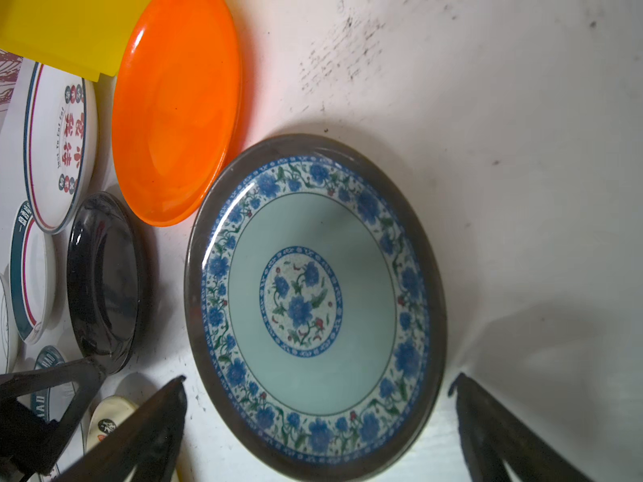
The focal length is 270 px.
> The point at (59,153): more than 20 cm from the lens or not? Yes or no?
yes
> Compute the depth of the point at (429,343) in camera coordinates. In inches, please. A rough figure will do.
approx. 4 in
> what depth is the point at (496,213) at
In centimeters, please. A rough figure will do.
approx. 10 cm
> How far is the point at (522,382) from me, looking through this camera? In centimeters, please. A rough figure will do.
approx. 10 cm
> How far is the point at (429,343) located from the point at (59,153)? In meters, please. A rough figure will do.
approx. 0.45 m
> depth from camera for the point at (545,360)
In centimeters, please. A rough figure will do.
approx. 9 cm
